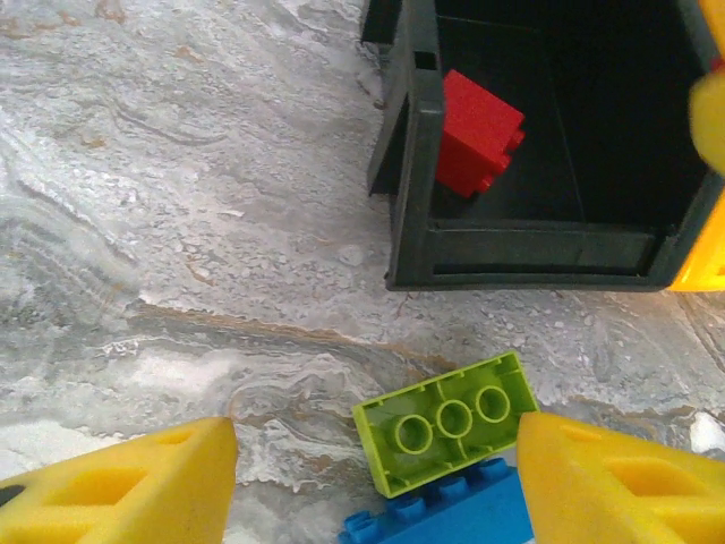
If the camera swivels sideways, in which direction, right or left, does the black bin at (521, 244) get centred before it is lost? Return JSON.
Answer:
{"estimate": "right"}
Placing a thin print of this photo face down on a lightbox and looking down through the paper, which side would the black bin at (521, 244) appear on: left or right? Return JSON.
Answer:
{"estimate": "left"}
